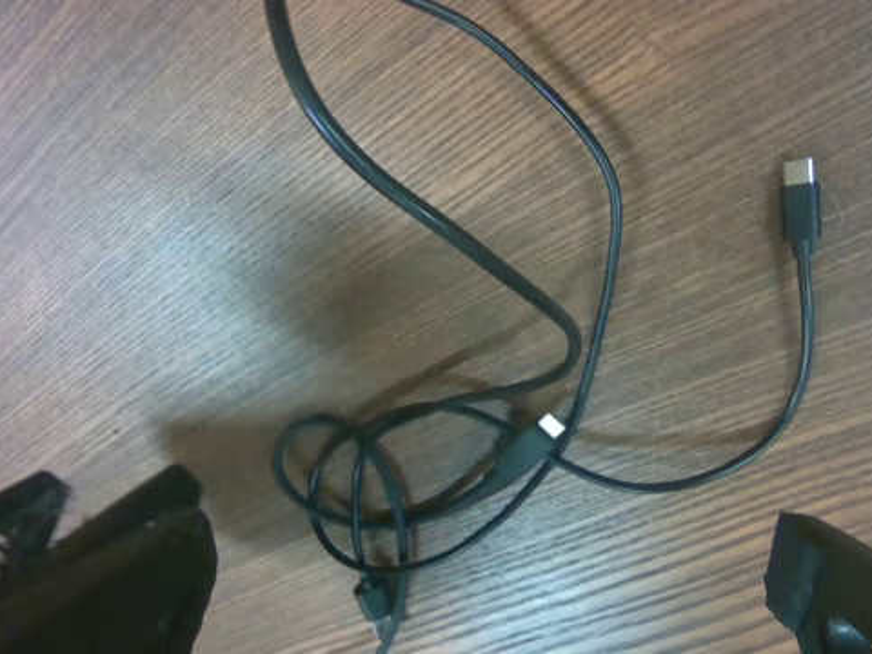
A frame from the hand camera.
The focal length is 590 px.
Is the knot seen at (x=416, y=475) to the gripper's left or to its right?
Hmm, left.

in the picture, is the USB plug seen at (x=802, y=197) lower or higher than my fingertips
The USB plug seen at (x=802, y=197) is higher in the picture.

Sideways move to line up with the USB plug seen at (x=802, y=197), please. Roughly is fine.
Should be 9 cm right.

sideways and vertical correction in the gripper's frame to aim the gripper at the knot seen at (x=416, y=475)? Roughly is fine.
Move 3 cm left and 8 cm down.

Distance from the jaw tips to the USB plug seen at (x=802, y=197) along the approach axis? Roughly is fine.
10 cm in the pointing direction.

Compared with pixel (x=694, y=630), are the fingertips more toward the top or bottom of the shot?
The fingertips are nearer the top of the shot than pixel (x=694, y=630).

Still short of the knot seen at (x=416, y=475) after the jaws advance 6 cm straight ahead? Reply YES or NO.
YES.

